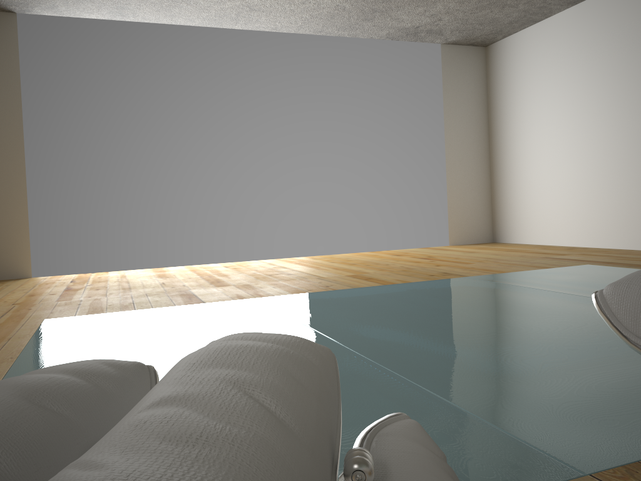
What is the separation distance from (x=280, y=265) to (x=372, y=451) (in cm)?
485

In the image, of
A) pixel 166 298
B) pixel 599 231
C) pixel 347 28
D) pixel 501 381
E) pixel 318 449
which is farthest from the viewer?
pixel 347 28

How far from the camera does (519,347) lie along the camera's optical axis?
6.07 feet

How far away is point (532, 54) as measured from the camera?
620cm

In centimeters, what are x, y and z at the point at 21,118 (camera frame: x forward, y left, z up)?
(514, 277, 97)

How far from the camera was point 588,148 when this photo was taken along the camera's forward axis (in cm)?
554

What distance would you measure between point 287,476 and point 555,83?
640cm

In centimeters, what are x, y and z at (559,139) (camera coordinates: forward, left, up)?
(589, -254, 89)

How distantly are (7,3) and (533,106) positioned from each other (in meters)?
5.35

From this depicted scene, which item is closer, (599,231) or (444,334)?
(444,334)

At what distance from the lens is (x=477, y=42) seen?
6747mm

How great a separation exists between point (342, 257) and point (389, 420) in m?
5.38

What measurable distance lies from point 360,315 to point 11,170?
407 cm

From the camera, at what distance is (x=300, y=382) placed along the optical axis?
1.16 ft

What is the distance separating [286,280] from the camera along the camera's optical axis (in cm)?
400

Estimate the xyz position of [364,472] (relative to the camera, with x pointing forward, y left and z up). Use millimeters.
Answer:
(350, -28, -157)

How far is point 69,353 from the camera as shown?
81.6 inches

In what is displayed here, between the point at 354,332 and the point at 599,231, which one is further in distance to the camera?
the point at 599,231

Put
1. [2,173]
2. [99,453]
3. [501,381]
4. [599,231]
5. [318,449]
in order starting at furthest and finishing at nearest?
[599,231]
[2,173]
[501,381]
[318,449]
[99,453]

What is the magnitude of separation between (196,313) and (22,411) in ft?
8.27

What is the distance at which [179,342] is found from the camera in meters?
2.16

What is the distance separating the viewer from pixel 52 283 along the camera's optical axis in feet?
15.0

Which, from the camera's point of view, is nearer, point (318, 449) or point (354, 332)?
point (318, 449)
